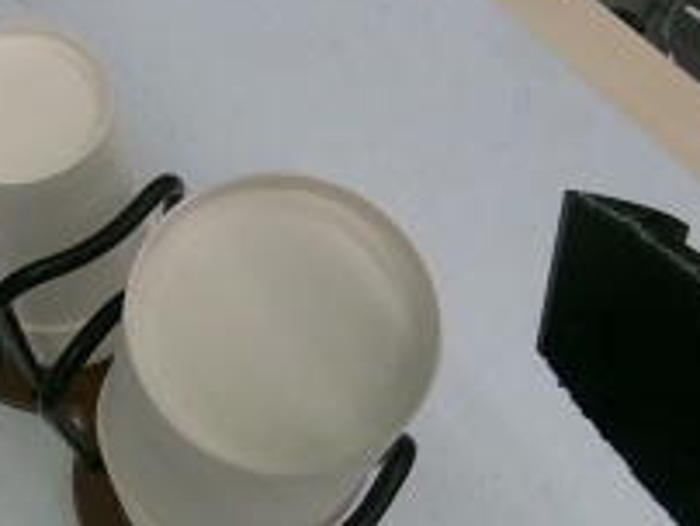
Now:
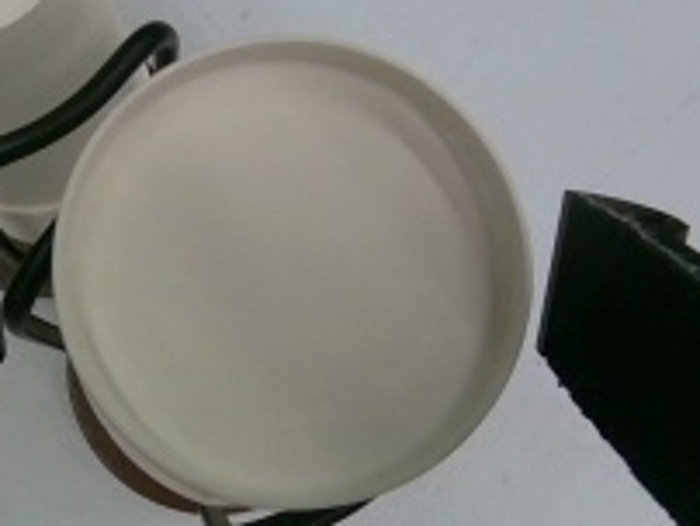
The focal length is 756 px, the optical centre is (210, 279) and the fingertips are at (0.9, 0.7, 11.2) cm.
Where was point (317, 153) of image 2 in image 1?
[298, 261]
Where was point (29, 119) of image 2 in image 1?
[65, 247]
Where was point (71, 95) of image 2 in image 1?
[101, 227]
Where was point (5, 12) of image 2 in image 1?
[55, 164]
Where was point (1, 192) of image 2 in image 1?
[33, 312]
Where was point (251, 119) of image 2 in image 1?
[250, 236]
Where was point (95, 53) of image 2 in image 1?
[120, 199]
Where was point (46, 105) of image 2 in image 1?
[80, 236]
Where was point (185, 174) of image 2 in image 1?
[200, 275]
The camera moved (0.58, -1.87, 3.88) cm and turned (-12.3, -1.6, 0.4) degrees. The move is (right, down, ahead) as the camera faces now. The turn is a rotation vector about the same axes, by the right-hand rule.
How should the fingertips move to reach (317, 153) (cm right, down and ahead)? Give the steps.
In image 1: (298, 261)
Lens distortion: small
Without the rotation = (298, 261) rotated by (12.3, 1.6, -0.4) degrees = (322, 94)
Shift in y = 94 − 153 = -59 px
Pixels from centre = 94 − 279 = -185 px
Depth = (focal length × move down − pixels from centre × move ahead) ÷ shift = (756 × (-1.87) − (-185) × 3.88) ÷ (-59) = (-1413.72 − (-717.8)) ÷ (-59) = -695.92 ÷ (-59) = 11.8 cm
Right of the camera = (x − centre x) × depth ÷ focal length = (317 − 210) × 11.8 ÷ 756 = 1.7 cm
Down from the camera = (y − centre y) × depth ÷ focal length = (153 − 279) × 11.8 ÷ 756 = -2.0 cm
Offset = (right, down, depth) − fingertips = (1.7, -2.0, 11.8) − (0.9, 0.7, 11.2) = (0.8, -2.7, 0.6) cm
Between the fingers? no
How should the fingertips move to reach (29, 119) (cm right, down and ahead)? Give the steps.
In image 1: (65, 247)
Lens distortion: small
Without the rotation = (65, 247) rotated by (12.3, 1.6, -0.4) degrees = (82, 82)
Shift in x = 82 − 29 = 53 px
Pixels from centre = 82 − 210 = -128 px
Depth = (focal length × move right − pixels from centre × move ahead) ÷ shift = (756 × 0.58 − (-128) × 3.88) ÷ 53 = (438.48 − (-496.64)) ÷ 53 = 935.12 ÷ 53 = 17.6 cm
Right of the camera = (x − centre x) × depth ÷ focal length = (29 − 210) × 17.6 ÷ 756 = -4.2 cm
Down from the camera = (y − centre y) × depth ÷ focal length = (119 − 279) × 17.6 ÷ 756 = -3.7 cm
Offset = (right, down, depth) − fingertips = (-4.2, -3.7, 17.6) − (0.9, 0.7, 11.2) = (-5.1, -4.4, 6.4) cm
Between the fingers? no
